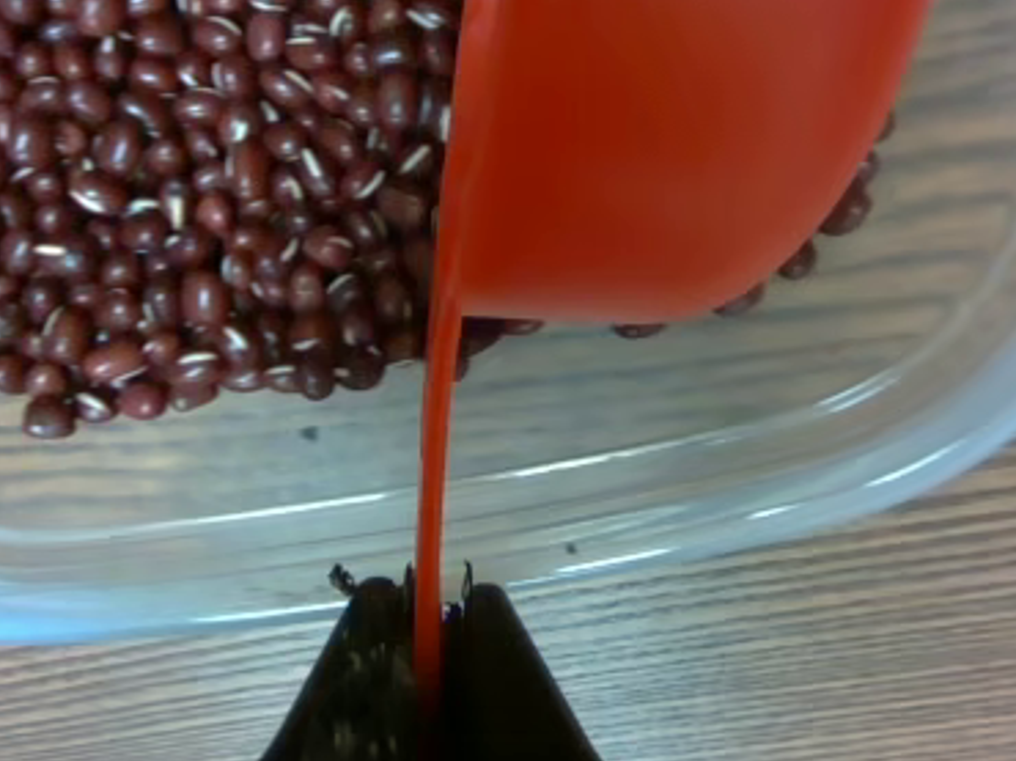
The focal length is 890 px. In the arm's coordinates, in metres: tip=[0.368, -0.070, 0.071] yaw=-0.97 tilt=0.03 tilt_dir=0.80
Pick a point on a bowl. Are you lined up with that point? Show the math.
Bowl: at (690, 443)
Spot straight below the gripper: (458, 325)
Offset right in the picture ≈ 0.046 m
Offset up in the picture ≈ -0.025 m
Picture right, in the arm's axes = (cos(yaw), sin(yaw)) = (cos(-0.97), sin(-0.97)) = (0.565, -0.825)
Picture up, in the arm's axes = (-sin(yaw), cos(yaw)) = (0.825, 0.565)
Move = offset right * picture right + offset up * picture up = 0.046 * (0.565, -0.825) + (-0.025) * (0.825, 0.565) = (0.005, -0.052) m
Goal = tip + move = (0.368, -0.070) + (0.005, -0.052) = (0.373, -0.122) m
Length of the move = sqrt(0.005^2 + (-0.052)^2) = 0.052 m
Lined up (within 0.02 m)? 0.052 >= 0.02, so no
